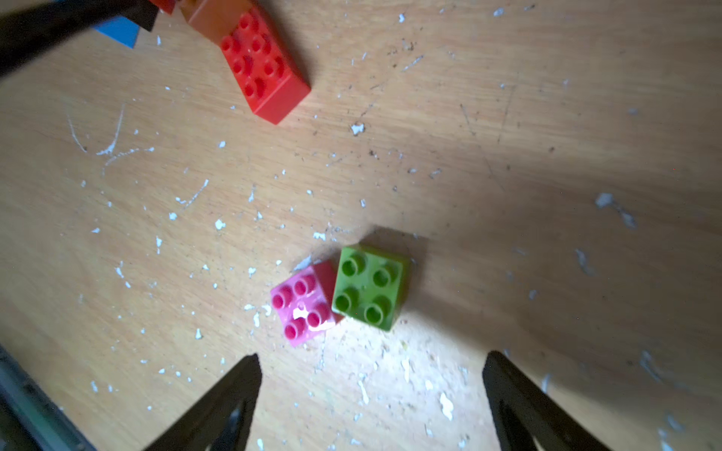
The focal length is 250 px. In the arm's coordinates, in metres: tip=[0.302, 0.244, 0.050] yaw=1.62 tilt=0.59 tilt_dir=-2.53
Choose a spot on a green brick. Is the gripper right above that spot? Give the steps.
Green brick: pixel (372, 279)
Spot straight below the gripper: (392, 326)
Error right in the image ≈ -0.004 m
Error up in the image ≈ 0.027 m
Image right, in the arm's axes = (cos(yaw), sin(yaw)) = (cos(1.62), sin(1.62)) = (-0.049, 0.999)
Image up, in the arm's axes = (-sin(yaw), cos(yaw)) = (-0.999, -0.049)
Move = error right × image right + error up × image up = -0.004 × (-0.049, 0.999) + 0.027 × (-0.999, -0.049) = (-0.027, -0.005) m
Target = tip + move = (0.302, 0.244) + (-0.027, -0.005) = (0.275, 0.239) m
Length of the move = √((-0.027)² + (-0.005)²) = 0.027 m
Lined up (within 0.02 m)? 0.027 ≥ 0.02, so no
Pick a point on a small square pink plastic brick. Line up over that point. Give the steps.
Small square pink plastic brick: pixel (302, 298)
Spot straight below the gripper: (392, 326)
Error right in the image ≈ -0.044 m
Error up in the image ≈ 0.014 m
Image right, in the arm's axes = (cos(yaw), sin(yaw)) = (cos(1.62), sin(1.62)) = (-0.049, 0.999)
Image up, in the arm's axes = (-sin(yaw), cos(yaw)) = (-0.999, -0.049)
Move = error right × image right + error up × image up = -0.044 × (-0.049, 0.999) + 0.014 × (-0.999, -0.049) = (-0.012, -0.045) m
Target = tip + move = (0.302, 0.244) + (-0.012, -0.045) = (0.290, 0.199) m
Length of the move = √((-0.012)² + (-0.045)²) = 0.047 m
Lined up already (within 0.02 m)? 0.047 ≥ 0.02, so no
